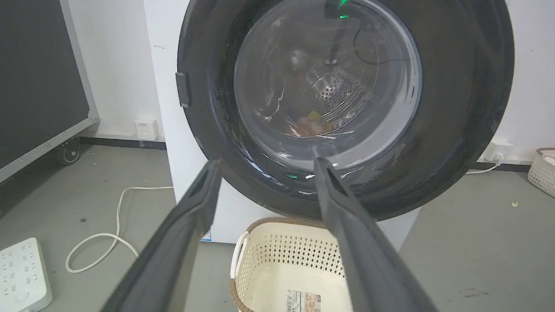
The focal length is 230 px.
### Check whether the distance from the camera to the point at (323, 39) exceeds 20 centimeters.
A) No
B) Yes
B

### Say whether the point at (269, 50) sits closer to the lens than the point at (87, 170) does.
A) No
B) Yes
B

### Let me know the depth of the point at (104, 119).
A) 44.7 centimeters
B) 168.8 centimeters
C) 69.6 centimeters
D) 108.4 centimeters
D

